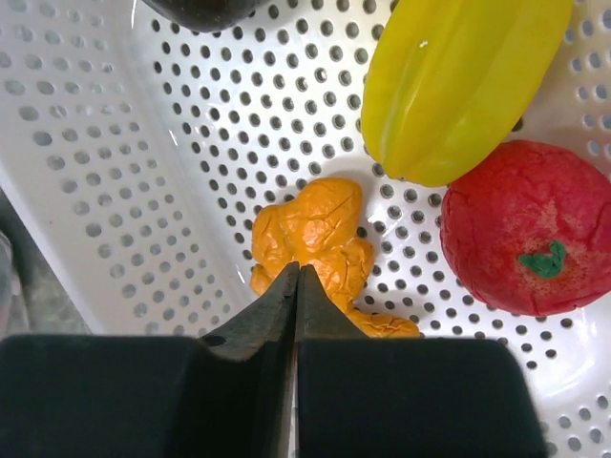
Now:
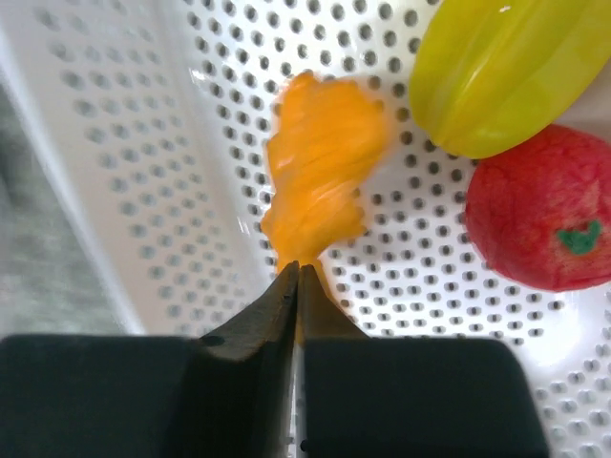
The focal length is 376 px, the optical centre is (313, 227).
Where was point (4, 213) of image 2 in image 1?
[33, 277]
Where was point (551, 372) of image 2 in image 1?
[572, 396]
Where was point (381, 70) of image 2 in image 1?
[343, 108]
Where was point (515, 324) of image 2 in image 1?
[529, 346]
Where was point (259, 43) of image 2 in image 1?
[228, 99]
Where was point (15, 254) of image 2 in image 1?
[46, 313]
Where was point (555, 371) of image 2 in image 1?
[576, 395]
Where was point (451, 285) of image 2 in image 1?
[449, 312]
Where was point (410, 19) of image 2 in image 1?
[363, 57]
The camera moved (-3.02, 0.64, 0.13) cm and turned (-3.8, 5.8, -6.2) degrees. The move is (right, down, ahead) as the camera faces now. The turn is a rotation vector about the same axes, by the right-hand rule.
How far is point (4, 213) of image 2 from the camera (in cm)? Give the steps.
In image 1: (33, 277)
Lens distortion: small
Corrected for the turn = (33, 277) rotated by (3.8, -5.8, 6.2) degrees = (-33, 220)
Disparity in x = -33 − 4 = -37 px
Pixels from centre = -33 − 313 = -346 px
Depth = (focal length × move right − pixels from centre × move ahead) ÷ disparity = (376 × (-3.02) − (-346) × 0.13) ÷ (-37) = (-1135.52 − (-44.98)) ÷ (-37) = -1090.54 ÷ (-37) = 29.5 cm
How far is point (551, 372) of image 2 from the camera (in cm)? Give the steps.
In image 1: (572, 396)
Lens distortion: small
Corrected for the turn = (572, 396) rotated by (3.8, -5.8, 6.2) degrees = (497, 381)
Disparity in x = 497 − 551 = -54 px
Pixels from centre = 497 − 313 = 184 px
Depth = (focal length × move right − pixels from centre × move ahead) ÷ disparity = (376 × (-3.02) − 184 × 0.13) ÷ (-54) = (-1135.52 − 23.92) ÷ (-54) = -1159.44 ÷ (-54) = 21.5 cm
